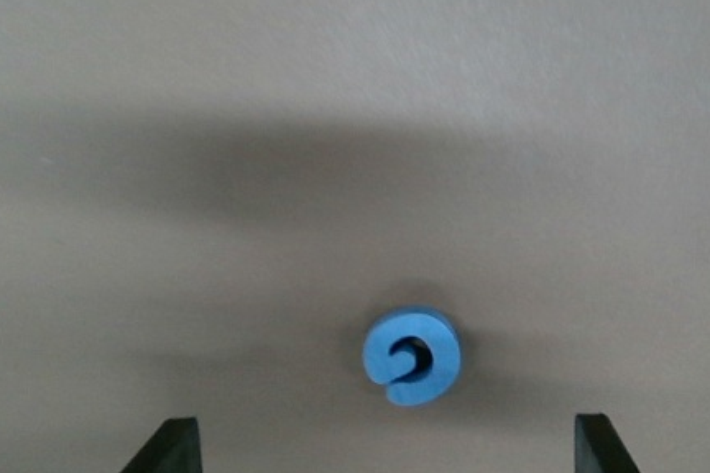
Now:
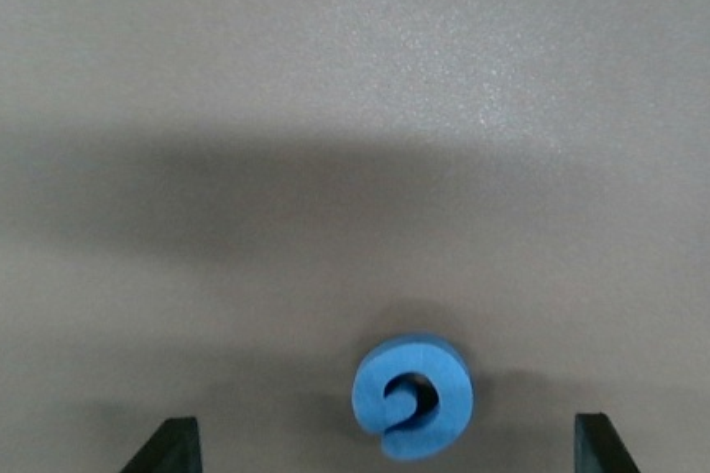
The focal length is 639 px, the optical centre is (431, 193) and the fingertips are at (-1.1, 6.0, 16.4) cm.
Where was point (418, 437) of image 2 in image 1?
[417, 388]
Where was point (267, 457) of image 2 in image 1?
[295, 399]
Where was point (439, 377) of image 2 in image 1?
[433, 342]
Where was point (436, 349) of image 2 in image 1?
[431, 318]
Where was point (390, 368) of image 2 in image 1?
[393, 333]
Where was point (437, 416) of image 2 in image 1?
[432, 372]
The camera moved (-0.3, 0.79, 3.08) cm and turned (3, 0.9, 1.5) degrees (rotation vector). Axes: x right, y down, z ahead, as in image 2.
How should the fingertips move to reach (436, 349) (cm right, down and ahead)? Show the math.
Same point in image 1: (431, 318)
Lens distortion: small, but the point shifts too little to triangulate reliably
Estimated depth ≈ 16.4 cm
Right of the camera = (x − centre x) × depth ÷ focal length = (436 − 431) × 16.4 ÷ 639 = 0.1 cm
Down from the camera = (y − centre y) × depth ÷ focal length = (349 − 193) × 16.4 ÷ 639 = 4.0 cm
Offset = (right, down, depth) − fingertips = (0.1, 4.0, 16.4) − (-1.1, 6.0, 16.4) = (1.2, -2.0, 0.0) cm
Is that point where the fingertips would close? no
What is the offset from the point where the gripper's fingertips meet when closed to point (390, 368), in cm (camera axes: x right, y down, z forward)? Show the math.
Same point in image 1: (393, 333)
Lens distortion: small
With the camera's turn undone = (393, 333) rotated by (-3, -0.9, -1.5) degrees = (387, 370)
Parallax in x = 387 − 390 = -3 px, too small to triangulate
Estimated depth ≈ 16.5 cm
Right of the camera = (x − centre x) × depth ÷ focal length = (390 − 431) × 16.5 ÷ 639 = -1.1 cm
Down from the camera = (y − centre y) × depth ÷ focal length = (368 − 193) × 16.5 ÷ 639 = 4.5 cm
Offset = (right, down, depth) − fingertips = (-1.1, 4.5, 16.5) − (-1.1, 6.0, 16.4) = (0.0, -1.5, 0.1) cm
Is that point where the fingertips would close? maybe
